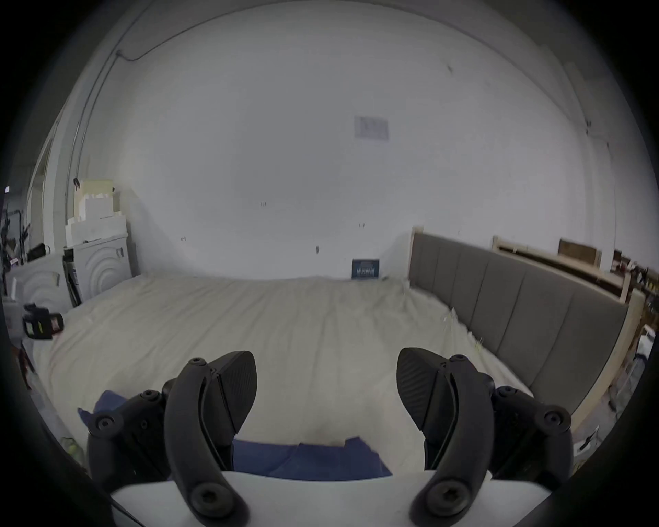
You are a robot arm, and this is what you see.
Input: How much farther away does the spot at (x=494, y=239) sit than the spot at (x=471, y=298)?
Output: About 0.658 metres.
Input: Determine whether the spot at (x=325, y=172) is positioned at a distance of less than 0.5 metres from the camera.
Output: No.
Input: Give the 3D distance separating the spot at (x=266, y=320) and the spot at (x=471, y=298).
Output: About 0.745 metres.
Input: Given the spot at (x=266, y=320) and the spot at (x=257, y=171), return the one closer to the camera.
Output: The spot at (x=266, y=320).
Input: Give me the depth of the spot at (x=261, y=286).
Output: About 1.041 metres.
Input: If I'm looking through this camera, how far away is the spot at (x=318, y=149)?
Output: About 1.051 metres.
